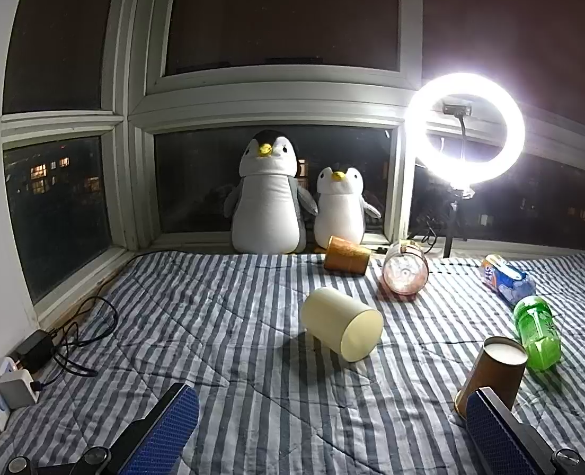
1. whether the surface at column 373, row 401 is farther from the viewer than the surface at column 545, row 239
No
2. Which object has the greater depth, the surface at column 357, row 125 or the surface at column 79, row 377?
The surface at column 357, row 125
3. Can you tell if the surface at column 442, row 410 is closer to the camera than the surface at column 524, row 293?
Yes
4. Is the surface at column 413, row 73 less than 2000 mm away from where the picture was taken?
Yes
